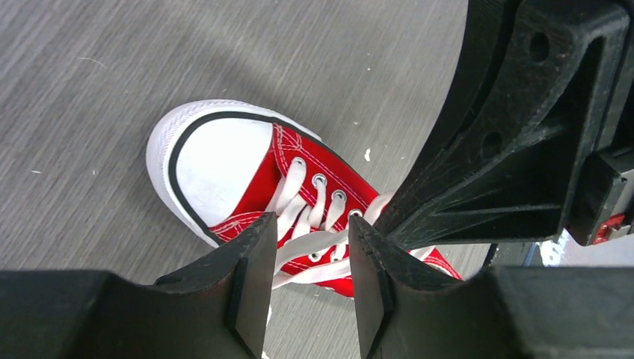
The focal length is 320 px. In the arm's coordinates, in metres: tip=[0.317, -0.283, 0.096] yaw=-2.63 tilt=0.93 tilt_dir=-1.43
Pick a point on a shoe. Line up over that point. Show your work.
Shoe: pixel (241, 164)
Spot straight below the gripper: (283, 211)
Offset right in the picture ≈ -0.023 m
Offset up in the picture ≈ 0.026 m
Picture right, in the arm's axes = (cos(yaw), sin(yaw)) = (cos(-2.63), sin(-2.63)) = (-0.872, -0.490)
Picture up, in the arm's axes = (-sin(yaw), cos(yaw)) = (0.490, -0.872)
Move = offset right × picture right + offset up × picture up = -0.023 × (-0.872, -0.490) + 0.026 × (0.490, -0.872) = (0.033, -0.011) m
Target = tip + move = (0.317, -0.283) + (0.033, -0.011) = (0.350, -0.294) m
Distance to move = √(0.033² + (-0.011)²) = 0.035 m
Lined up before moving (within 0.02 m)? 0.035 ≥ 0.02, so no
